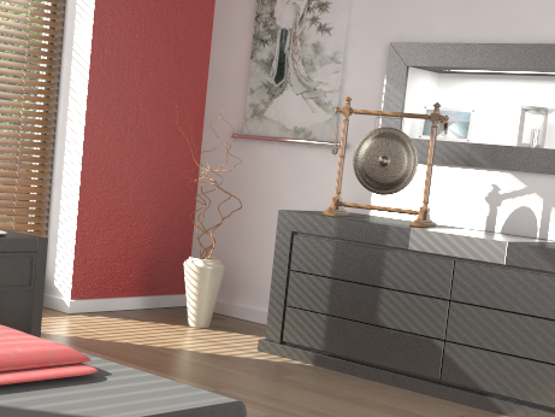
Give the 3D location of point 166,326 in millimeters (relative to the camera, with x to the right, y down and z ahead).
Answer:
(-513, 543, 4900)

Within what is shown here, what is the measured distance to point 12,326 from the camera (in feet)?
13.8

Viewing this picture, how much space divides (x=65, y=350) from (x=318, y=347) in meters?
2.09

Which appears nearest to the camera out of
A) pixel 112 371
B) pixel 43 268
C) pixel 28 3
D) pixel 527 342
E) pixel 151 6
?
pixel 112 371

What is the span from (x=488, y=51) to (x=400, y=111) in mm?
472

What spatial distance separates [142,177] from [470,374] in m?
2.05

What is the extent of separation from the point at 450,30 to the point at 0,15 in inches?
77.3

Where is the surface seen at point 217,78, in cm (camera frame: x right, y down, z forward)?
(-31, -66, 549)

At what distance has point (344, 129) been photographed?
4500 mm

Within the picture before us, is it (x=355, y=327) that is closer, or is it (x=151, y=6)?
(x=355, y=327)

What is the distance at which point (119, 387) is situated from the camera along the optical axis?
2.26 meters

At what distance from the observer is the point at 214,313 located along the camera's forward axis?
17.7ft

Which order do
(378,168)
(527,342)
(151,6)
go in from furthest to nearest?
(151,6) → (378,168) → (527,342)

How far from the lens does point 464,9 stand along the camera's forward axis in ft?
15.1

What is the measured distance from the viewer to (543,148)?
14.3ft

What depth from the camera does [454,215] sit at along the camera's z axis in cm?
461

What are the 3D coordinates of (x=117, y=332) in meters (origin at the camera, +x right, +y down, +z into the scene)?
(-0.70, 0.54, 4.61)

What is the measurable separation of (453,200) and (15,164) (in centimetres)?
198

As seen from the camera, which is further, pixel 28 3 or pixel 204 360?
pixel 28 3

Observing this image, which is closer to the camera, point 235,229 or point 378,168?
point 378,168

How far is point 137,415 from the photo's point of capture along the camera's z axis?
2.05 meters

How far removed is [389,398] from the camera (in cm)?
388

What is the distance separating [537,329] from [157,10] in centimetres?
249
